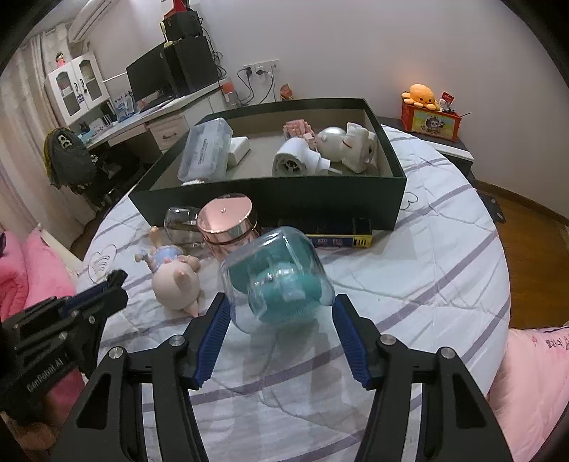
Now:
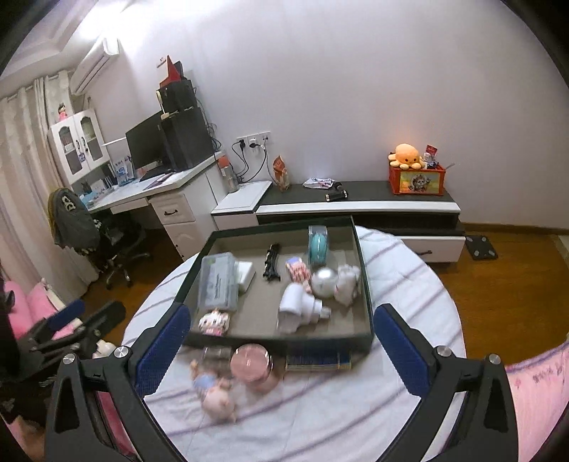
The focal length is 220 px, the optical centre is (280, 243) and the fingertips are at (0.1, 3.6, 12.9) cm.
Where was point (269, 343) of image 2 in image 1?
[255, 190]
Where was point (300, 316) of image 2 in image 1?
[302, 166]
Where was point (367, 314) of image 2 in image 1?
[388, 170]
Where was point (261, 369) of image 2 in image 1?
[240, 217]
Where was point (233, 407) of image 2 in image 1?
[197, 292]
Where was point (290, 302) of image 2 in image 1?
[289, 149]
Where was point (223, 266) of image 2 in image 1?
[212, 129]
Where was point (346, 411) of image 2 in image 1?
[369, 304]
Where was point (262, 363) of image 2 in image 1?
[241, 211]
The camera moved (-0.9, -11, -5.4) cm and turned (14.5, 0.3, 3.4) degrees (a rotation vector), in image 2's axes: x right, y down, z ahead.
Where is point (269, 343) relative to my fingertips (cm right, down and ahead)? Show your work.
Same point in image 1: (255, 190)
Lens distortion: too large to triangulate
Depth ~ 22.8 cm
Right of the camera ~ -1.3 cm
Down from the camera ~ 11.2 cm
Offset = (right, down, depth) - fingertips = (-1.3, 11.2, 22.8) - (0.1, 3.6, 12.9) = (-1.4, 7.6, 9.9) cm
Between the fingers? no
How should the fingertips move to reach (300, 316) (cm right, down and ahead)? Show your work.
Same point in image 1: (302, 166)
Lens distortion: small
Without the rotation = (302, 166) rotated by (-14.5, -0.3, -3.4) degrees = (297, 224)
Parallax in y = 224 - 316 = -92 px
Pixels from centre = 224 - 243 = -19 px
Depth = (focal length * move down - pixels from centre * move ahead) / parallax = (220 * (-11) - (-19) * (-5.4)) / (-92) = (-2420 - 102.6) / (-92) = -2522.6 / (-92) = 27.4 cm
Right of the camera ~ 2.6 cm
Down from the camera ~ 9.4 cm
Offset = (right, down, depth) - fingertips = (2.6, 9.4, 27.4) - (0.1, 3.6, 12.9) = (2.5, 5.8, 14.5) cm
Between the fingers? no
